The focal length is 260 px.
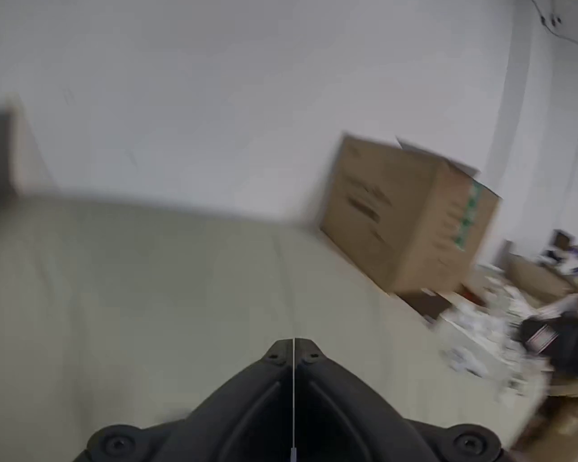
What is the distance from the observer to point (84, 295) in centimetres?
43.4

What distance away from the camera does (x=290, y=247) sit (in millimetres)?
1015

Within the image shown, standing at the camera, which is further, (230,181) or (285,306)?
(230,181)

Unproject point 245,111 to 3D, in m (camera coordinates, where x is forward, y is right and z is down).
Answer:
(0.997, -0.184, -0.507)

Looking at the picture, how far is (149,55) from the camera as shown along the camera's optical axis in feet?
2.468

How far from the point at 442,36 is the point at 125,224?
1.965 metres

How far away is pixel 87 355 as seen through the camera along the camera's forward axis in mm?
317

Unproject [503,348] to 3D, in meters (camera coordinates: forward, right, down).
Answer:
(0.542, 0.656, 0.357)

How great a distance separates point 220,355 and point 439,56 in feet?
6.034

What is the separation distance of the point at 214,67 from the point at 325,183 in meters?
0.760

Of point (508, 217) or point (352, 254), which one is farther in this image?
point (508, 217)

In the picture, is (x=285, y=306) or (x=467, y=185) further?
(x=467, y=185)

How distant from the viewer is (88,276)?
49.2cm

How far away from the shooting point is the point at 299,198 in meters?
1.258

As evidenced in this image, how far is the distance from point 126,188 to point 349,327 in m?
1.001

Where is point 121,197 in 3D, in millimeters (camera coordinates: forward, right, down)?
(942, -719, -148)

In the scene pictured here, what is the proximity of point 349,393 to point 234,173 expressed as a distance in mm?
1100

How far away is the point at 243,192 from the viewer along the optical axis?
3.747 feet

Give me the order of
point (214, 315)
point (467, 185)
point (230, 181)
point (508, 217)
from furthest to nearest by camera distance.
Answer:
1. point (508, 217)
2. point (230, 181)
3. point (467, 185)
4. point (214, 315)

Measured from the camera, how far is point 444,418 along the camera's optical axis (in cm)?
36.6

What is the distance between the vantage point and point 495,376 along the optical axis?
1.570 feet

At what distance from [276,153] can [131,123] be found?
2.124ft

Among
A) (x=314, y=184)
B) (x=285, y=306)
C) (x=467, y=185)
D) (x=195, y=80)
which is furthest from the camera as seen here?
(x=314, y=184)
